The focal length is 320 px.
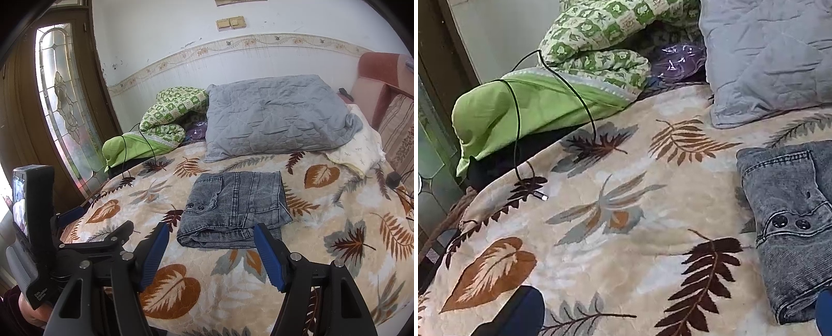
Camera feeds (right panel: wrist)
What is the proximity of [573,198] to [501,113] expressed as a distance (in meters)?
0.257

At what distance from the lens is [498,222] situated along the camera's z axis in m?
0.501

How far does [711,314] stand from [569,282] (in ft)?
0.550

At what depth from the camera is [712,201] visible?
1.304 ft

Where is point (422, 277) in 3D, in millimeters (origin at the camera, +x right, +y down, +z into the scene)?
(-361, 176, 457)

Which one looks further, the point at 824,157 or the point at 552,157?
the point at 552,157

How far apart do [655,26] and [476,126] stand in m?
0.487

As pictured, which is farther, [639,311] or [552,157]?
[552,157]

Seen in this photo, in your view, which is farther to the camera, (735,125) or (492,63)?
(492,63)

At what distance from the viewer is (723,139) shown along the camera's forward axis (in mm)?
516

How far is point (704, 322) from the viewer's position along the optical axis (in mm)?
259

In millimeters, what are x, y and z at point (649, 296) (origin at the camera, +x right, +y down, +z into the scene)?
(22, 127, 303)

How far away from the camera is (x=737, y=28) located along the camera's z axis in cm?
54.3

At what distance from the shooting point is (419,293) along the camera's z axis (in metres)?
0.423

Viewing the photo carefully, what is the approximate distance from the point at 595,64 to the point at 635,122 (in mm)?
153

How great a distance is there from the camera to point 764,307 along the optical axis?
0.820 ft

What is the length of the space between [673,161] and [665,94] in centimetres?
23.2

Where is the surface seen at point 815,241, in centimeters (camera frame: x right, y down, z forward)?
(16.1, 6.1, 23.4)

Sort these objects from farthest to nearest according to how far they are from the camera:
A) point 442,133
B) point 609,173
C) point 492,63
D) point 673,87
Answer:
1. point 492,63
2. point 442,133
3. point 673,87
4. point 609,173

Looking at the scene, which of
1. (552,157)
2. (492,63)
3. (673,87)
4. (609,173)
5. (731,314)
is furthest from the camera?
(492,63)

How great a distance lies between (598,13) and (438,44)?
707 mm

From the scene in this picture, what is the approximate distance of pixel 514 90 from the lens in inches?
23.40

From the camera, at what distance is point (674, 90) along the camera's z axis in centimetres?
68.0
